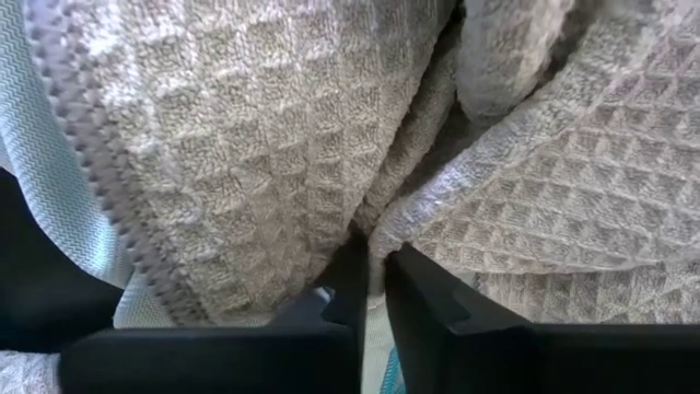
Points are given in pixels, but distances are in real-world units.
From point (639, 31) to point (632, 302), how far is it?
0.09 meters

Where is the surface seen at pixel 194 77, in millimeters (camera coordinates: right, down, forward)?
(-28, -21, 64)

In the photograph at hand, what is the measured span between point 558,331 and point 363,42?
0.06 m

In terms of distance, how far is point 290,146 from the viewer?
7.7cm

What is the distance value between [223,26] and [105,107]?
2.5cm

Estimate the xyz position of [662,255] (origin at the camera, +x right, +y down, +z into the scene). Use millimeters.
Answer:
(101, 19, 113)

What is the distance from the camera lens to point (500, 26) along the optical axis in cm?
7.1

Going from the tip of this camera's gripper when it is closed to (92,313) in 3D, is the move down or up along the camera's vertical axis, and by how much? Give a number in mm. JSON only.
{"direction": "down", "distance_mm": 33}

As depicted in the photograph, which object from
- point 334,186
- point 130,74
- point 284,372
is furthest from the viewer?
point 334,186

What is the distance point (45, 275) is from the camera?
0.14 metres

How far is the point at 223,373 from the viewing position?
0.116 ft

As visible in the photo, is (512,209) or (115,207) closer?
(115,207)

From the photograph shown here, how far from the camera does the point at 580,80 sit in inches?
3.10

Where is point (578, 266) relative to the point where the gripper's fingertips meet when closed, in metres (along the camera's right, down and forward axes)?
(0.067, 0.005, 0.011)

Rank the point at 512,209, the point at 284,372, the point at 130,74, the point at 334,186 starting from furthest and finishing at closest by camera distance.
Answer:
the point at 512,209 > the point at 334,186 > the point at 130,74 > the point at 284,372

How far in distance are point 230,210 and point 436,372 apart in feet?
0.17

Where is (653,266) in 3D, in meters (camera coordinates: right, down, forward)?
(0.101, 0.023, 0.117)

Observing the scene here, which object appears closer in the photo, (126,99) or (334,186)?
(126,99)

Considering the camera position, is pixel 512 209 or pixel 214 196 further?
pixel 512 209

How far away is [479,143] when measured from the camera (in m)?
0.09

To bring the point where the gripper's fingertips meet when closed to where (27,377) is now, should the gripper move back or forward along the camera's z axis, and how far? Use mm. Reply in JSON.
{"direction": "forward", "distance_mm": 30}

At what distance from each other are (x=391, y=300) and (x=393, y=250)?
1.3 cm

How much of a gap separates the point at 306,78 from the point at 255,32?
0.50 inches

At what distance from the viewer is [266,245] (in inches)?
3.34

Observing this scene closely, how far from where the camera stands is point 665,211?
105 mm

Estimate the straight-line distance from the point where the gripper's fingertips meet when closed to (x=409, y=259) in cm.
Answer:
2.2

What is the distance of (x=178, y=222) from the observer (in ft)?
0.24
